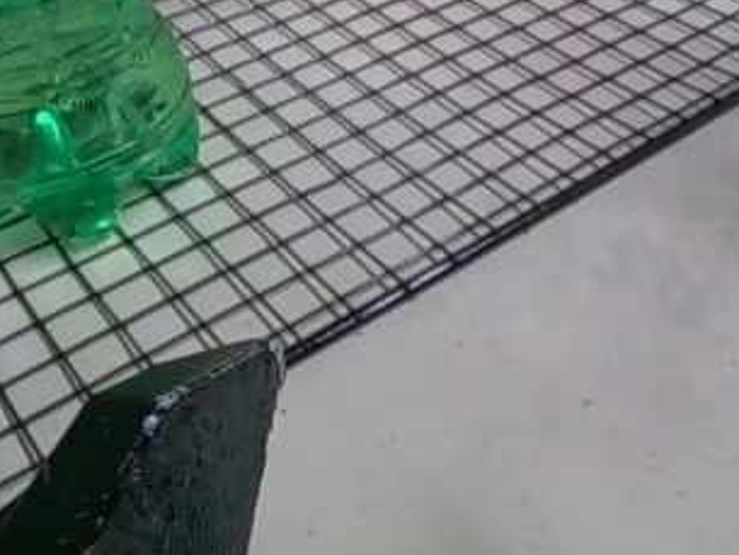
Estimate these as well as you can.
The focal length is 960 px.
Which of the two, the spot at pixel (258, 357) or the spot at pixel (78, 56), is further from the camera? The spot at pixel (78, 56)
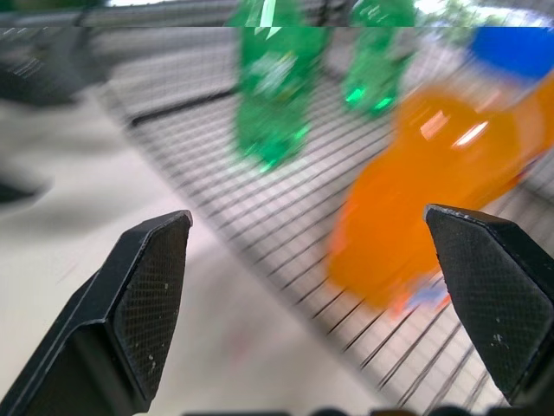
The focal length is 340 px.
Which of the two, the spot at pixel (103, 291) or the spot at pixel (250, 18), is further from the camera? The spot at pixel (250, 18)
